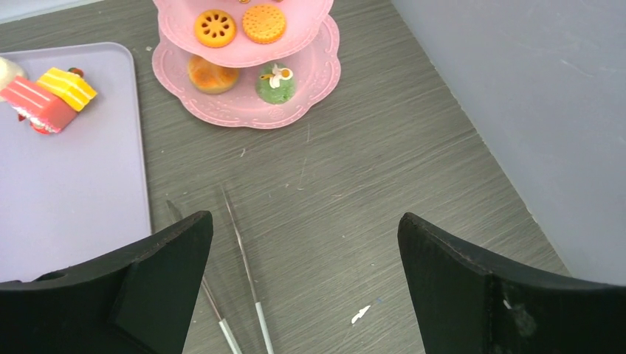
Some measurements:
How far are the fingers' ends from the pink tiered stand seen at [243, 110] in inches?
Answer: 12.3 inches
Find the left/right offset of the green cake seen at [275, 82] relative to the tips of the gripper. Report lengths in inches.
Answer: 1.6 inches left
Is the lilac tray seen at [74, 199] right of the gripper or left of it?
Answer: left
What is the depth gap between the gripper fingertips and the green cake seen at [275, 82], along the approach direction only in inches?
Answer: 11.2 inches
